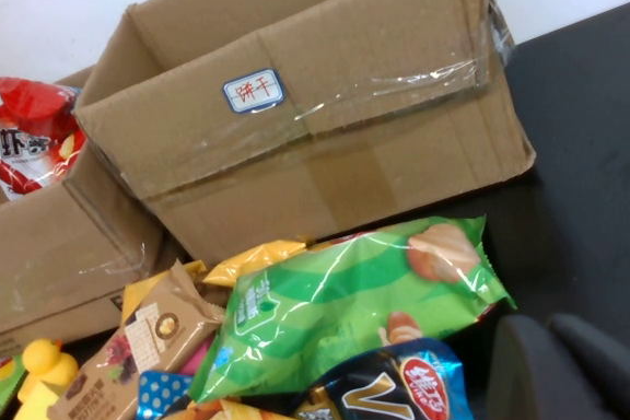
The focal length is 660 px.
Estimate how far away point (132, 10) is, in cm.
60.0
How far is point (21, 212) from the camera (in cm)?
48.9
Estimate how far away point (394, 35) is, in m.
0.40
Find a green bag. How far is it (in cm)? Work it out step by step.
Location: (397, 283)
Endpoints: (205, 358), (483, 252)
Size in the image = sqrt((483 - 205)^2 + (358 - 252)^2) = 298 px
Real size: about 17.3 cm
Depth = focal length * real size / size in the image = 660 * 17.3 / 298 = 38.3 cm
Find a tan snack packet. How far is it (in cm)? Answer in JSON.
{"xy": [172, 322], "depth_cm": 45.2}
